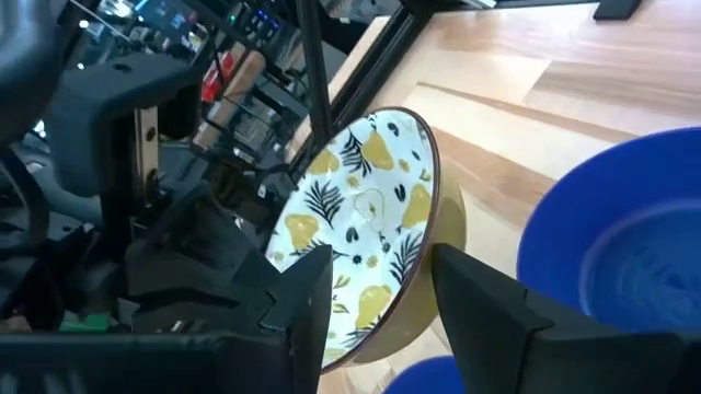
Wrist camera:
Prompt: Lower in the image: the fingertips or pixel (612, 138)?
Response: the fingertips

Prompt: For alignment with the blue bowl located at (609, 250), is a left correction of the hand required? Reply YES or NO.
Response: NO

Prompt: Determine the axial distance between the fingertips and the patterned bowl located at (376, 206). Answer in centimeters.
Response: 7.9cm

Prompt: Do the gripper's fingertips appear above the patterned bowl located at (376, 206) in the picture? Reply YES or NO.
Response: NO

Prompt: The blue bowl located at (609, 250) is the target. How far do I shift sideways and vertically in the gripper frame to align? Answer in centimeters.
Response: right by 12.9cm, then down by 3.5cm

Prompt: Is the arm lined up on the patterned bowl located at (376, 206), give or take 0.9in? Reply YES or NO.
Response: YES

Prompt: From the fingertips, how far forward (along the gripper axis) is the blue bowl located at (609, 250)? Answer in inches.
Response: 2.9in

